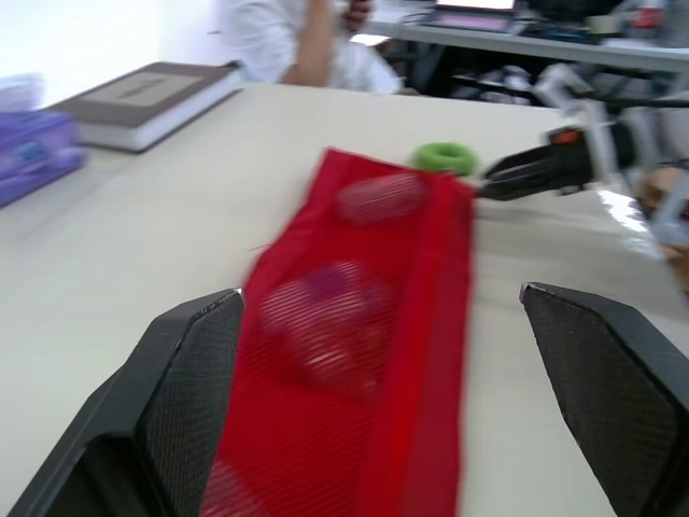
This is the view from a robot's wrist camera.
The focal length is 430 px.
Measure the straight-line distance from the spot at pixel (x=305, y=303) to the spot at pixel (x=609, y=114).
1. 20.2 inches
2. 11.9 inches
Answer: 2
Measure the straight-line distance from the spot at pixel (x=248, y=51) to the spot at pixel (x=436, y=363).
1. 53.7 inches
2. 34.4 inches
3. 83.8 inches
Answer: 2
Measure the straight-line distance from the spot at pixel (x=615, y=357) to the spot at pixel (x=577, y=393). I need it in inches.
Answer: 0.6 inches
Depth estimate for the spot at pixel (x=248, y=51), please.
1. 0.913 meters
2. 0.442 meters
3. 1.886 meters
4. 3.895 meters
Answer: 1
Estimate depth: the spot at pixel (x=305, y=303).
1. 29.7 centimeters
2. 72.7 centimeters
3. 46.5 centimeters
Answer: 1
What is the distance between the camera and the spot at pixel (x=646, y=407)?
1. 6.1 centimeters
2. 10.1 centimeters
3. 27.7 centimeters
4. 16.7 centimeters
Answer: 1
